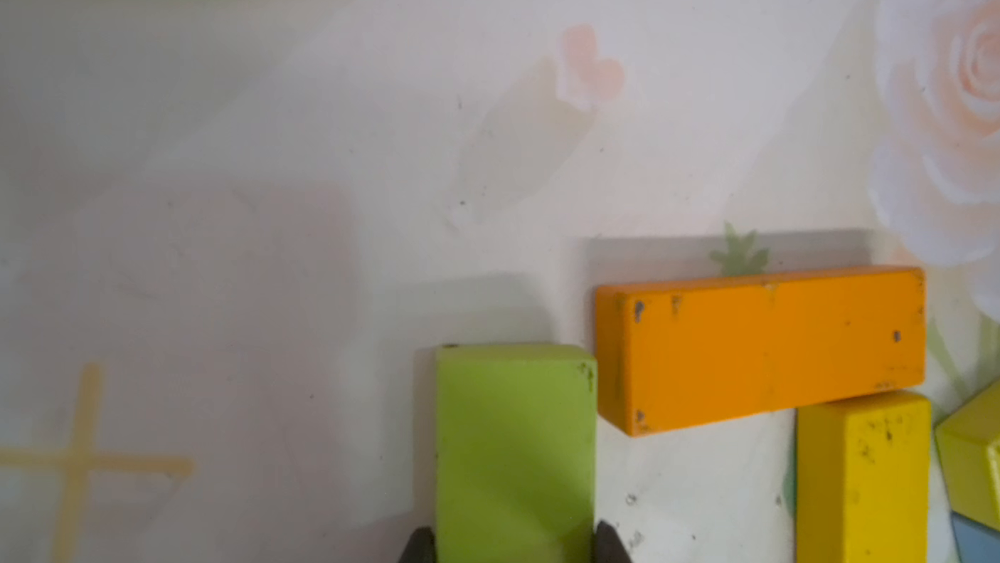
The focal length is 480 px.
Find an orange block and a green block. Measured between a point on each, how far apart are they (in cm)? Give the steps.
Orange block: pixel (705, 348), depth ≈ 10.1 cm
Green block: pixel (516, 393), depth ≈ 8.8 cm
Difference in the image plane ≈ 4.1 cm
Depth difference = 10.1 - 8.8 = 1.3 cm
Distance = √(difference in the image plane² + depth difference²) = √(4.1² + 1.3²) = 4.3 cm
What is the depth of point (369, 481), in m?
0.095
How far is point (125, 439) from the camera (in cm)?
8.2
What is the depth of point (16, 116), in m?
0.075
